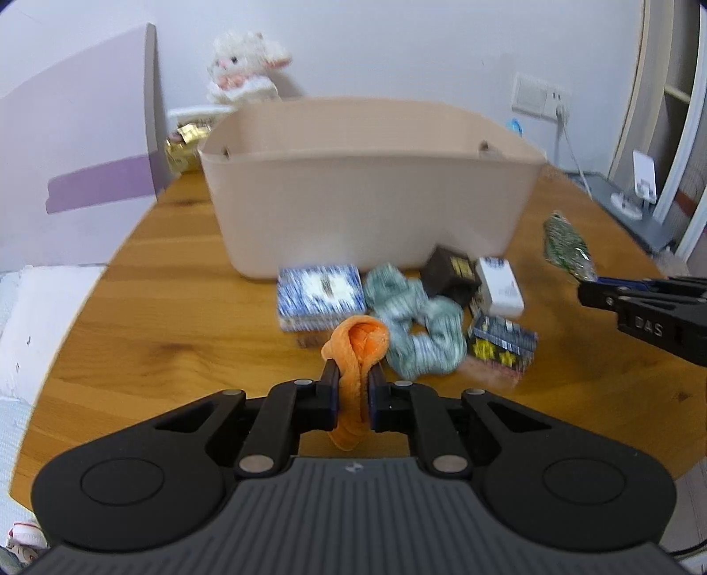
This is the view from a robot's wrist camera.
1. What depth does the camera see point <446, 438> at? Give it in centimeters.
It's roughly 6.9 cm from the lens.
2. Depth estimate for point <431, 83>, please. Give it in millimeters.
587 mm or so.
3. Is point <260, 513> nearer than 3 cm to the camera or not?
nope
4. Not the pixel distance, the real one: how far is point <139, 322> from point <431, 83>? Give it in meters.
Best guess: 0.671 m.
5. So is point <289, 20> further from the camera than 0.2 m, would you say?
yep
